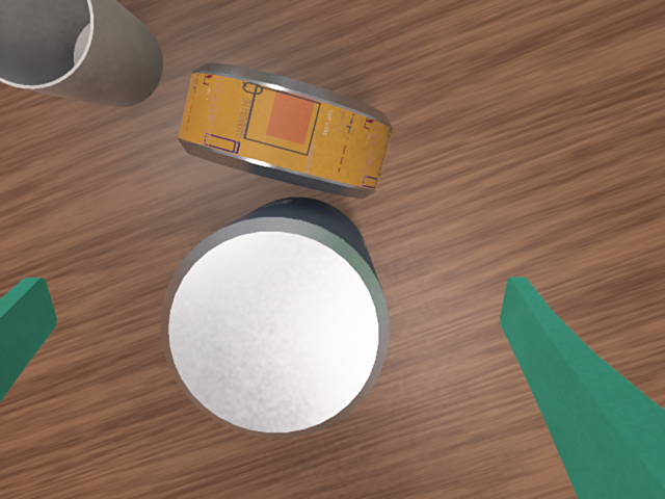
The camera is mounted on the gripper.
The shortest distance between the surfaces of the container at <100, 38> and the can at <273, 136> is 0.028 m.
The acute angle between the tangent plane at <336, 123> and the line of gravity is 61 degrees.
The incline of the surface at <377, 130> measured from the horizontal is 56 degrees.
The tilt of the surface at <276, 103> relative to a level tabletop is 1 degree.
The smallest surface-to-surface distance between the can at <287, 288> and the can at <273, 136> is 0.008 m.
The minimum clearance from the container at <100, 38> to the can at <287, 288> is 0.075 m.
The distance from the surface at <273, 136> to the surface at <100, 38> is 0.073 m.
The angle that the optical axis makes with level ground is 81 degrees.
